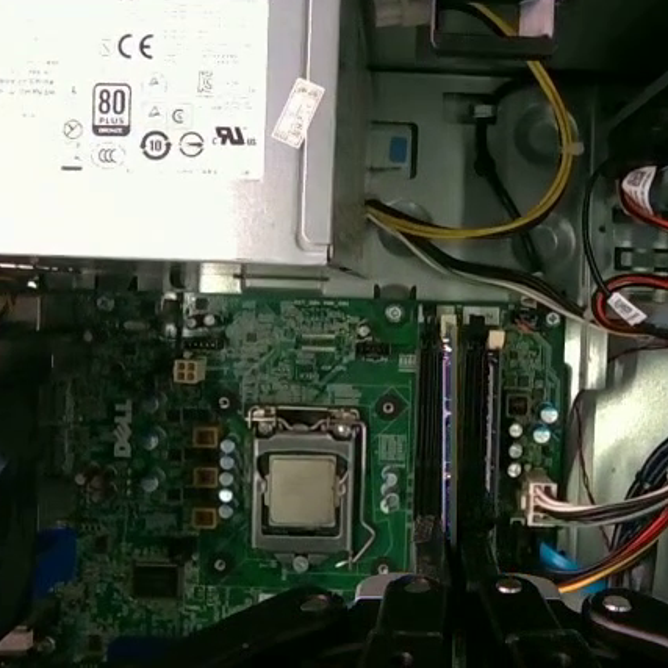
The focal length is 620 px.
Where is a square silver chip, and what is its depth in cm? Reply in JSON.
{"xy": [301, 499], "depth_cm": 27.8}
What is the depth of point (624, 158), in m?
0.24
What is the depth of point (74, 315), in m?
0.28
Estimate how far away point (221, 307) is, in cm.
28.3
